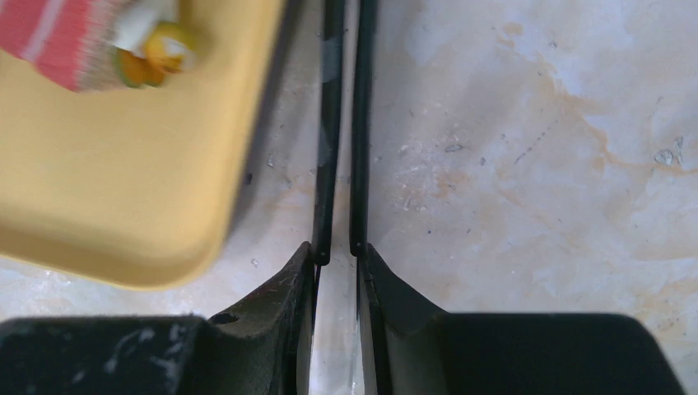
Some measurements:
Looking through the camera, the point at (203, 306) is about 16.4 centimeters away.
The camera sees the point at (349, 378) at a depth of 18.1 centimeters.
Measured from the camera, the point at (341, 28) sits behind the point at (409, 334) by 7.2 centimeters.
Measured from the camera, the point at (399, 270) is 15.8 centimeters away.
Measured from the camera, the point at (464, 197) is 14.6 centimeters away.
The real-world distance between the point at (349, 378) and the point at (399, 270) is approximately 6.8 centimeters.
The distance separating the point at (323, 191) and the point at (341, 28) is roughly 6.0 centimeters.
